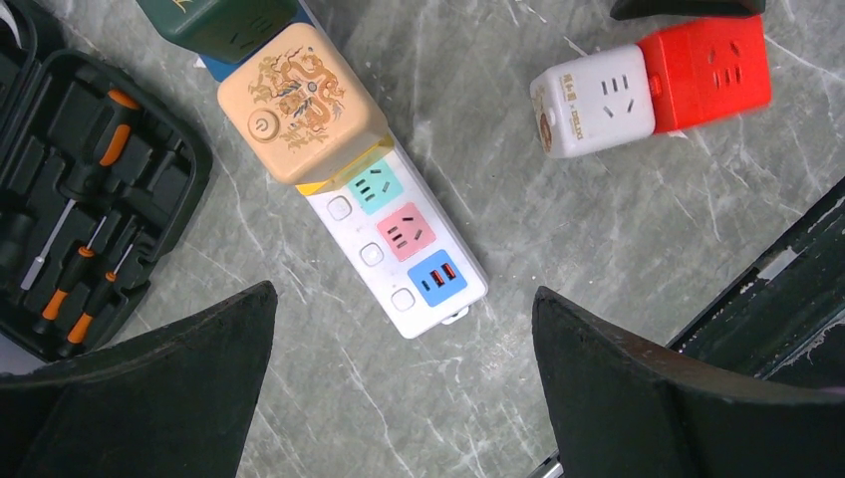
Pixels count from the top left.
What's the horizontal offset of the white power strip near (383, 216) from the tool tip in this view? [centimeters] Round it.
Left 2 cm

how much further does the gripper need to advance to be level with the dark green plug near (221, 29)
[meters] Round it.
Roughly 0.13 m

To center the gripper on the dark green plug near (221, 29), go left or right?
Left

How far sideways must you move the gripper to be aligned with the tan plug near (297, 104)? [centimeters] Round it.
Left 5 cm

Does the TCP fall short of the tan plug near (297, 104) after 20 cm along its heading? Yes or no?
No

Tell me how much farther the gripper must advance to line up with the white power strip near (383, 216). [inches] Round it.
Roughly 5 in

